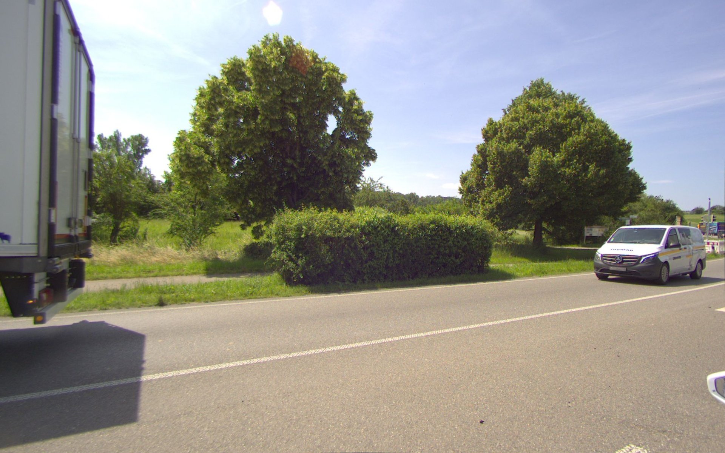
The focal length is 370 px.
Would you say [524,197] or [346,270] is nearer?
[346,270]

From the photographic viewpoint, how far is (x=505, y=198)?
73.6ft

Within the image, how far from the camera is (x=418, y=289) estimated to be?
9.25m

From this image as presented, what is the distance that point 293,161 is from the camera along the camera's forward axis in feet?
49.0

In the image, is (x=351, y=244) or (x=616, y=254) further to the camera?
(x=616, y=254)

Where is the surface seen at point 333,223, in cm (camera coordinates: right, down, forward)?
(-86, -16, 992)

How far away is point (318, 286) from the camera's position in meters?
9.26

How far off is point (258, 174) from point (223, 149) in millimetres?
1741

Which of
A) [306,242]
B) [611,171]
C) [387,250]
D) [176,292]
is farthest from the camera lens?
[611,171]

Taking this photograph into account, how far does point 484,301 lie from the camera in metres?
7.71

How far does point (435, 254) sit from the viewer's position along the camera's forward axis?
1227cm

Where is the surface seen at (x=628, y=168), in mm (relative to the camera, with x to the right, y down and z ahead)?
(15835, -3520, 22357)

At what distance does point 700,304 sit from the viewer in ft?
25.8

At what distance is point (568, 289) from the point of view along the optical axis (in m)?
9.41

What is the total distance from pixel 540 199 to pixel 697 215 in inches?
785

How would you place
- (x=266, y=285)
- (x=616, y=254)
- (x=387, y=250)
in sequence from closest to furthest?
1. (x=266, y=285)
2. (x=387, y=250)
3. (x=616, y=254)

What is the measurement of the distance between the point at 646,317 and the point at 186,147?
43.5ft

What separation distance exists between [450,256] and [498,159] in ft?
43.4

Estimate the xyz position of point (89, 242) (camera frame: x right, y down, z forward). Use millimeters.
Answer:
(-3033, 143, 4083)

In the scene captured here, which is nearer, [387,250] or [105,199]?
[105,199]

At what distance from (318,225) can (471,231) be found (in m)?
5.56

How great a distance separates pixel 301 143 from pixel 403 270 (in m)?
7.59

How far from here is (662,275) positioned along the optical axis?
1192cm
